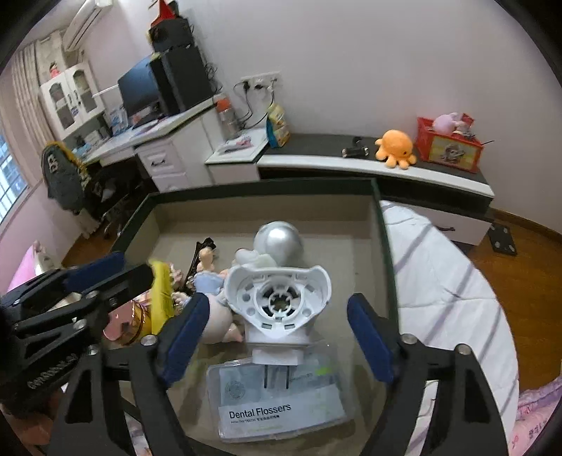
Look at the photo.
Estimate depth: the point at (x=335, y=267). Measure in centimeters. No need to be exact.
around 20 centimeters

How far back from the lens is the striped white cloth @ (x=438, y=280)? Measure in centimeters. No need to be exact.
around 16 centimeters

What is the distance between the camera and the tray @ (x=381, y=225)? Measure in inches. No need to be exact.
around 6 inches

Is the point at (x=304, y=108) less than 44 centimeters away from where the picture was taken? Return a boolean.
false

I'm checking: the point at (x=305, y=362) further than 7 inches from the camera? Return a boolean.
false

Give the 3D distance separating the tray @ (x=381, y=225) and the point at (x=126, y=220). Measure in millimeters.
around 2085 millimeters

